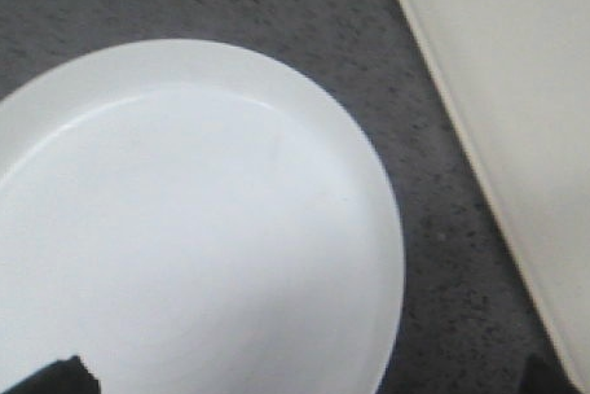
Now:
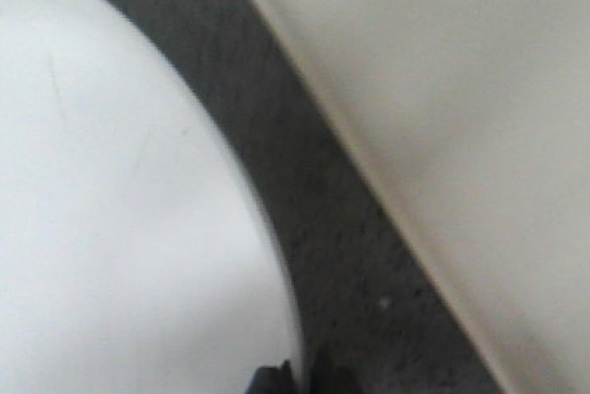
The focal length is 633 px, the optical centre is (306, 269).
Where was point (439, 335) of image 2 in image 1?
[480, 268]
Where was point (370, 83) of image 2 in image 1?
[468, 76]
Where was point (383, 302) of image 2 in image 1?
[441, 235]
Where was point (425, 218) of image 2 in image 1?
[491, 173]
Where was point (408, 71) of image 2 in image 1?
[498, 74]
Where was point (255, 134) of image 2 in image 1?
[369, 93]
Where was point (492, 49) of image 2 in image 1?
[563, 73]
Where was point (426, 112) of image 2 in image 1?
[506, 103]
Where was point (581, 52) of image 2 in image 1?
out of view
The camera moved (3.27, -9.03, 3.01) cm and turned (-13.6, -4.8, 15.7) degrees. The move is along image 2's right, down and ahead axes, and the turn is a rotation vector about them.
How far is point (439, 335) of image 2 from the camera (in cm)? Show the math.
Same point in image 1: (480, 268)
Lens distortion: small
With the camera's turn undone = (480, 268) rotated by (13.6, 4.8, -15.7) degrees = (517, 56)
Shift in y = 56 - 335 = -279 px
Pixels from centre = 56 - 269 = -213 px
Depth = (focal length × move down - pixels from centre × move ahead) / shift = (633 × (-9.03) - (-213) × 3.01) / (-279) = (-5715.99 - (-641.13)) / (-279) = -5074.86 / (-279) = 18.2 cm
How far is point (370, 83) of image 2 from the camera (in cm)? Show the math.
Same point in image 1: (468, 76)
Lens distortion: small
With the camera's turn undone = (468, 76) rotated by (13.6, 4.8, -15.7) degrees = (459, -162)
Shift in y = -162 - 83 = -245 px
Pixels from centre = -162 - 269 = -431 px
Depth = (focal length × move down - pixels from centre × move ahead) / shift = (633 × (-9.03) - (-431) × 3.01) / (-245) = (-5715.99 - (-1297.31)) / (-245) = -4418.68 / (-245) = 18.0 cm
